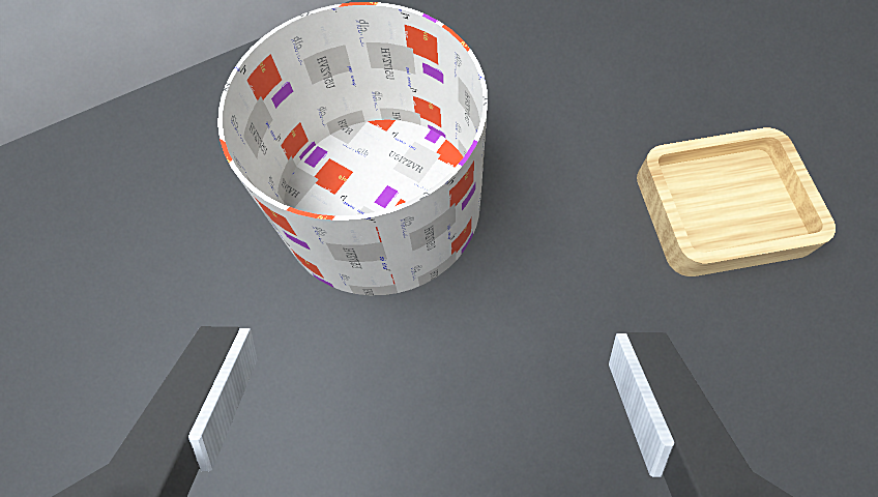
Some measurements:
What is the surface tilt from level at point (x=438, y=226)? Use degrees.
90°.
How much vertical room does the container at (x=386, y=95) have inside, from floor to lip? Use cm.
9 centimetres.
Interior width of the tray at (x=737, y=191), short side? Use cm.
6 centimetres.
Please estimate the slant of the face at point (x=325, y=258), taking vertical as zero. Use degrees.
0°.
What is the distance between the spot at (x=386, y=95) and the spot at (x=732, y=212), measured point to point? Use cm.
20 centimetres.
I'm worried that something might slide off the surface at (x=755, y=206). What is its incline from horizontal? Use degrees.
0°.
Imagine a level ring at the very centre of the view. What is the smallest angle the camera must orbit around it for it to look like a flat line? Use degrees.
66°.
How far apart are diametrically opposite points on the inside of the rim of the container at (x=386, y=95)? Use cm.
11 centimetres.
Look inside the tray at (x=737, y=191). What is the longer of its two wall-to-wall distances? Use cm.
7 centimetres.
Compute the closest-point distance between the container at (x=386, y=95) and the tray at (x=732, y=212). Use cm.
9 centimetres.
